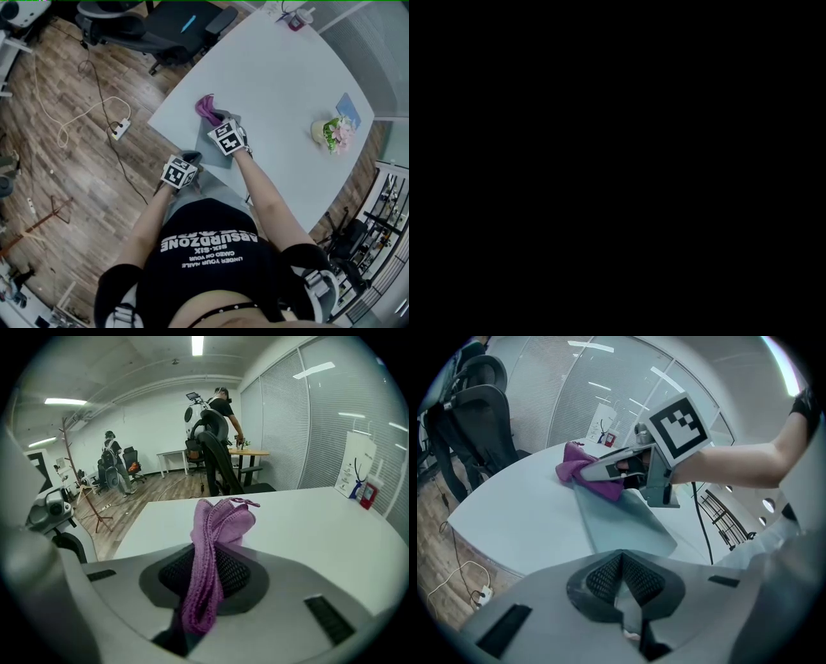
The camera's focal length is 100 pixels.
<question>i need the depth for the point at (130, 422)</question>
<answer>about 235.1 cm</answer>
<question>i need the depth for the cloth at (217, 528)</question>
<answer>about 11.5 cm</answer>
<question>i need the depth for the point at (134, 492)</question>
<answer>about 221.3 cm</answer>
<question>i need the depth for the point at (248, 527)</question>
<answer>about 13.2 cm</answer>
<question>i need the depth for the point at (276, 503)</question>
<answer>about 22.0 cm</answer>
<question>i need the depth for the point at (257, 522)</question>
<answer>about 17.5 cm</answer>
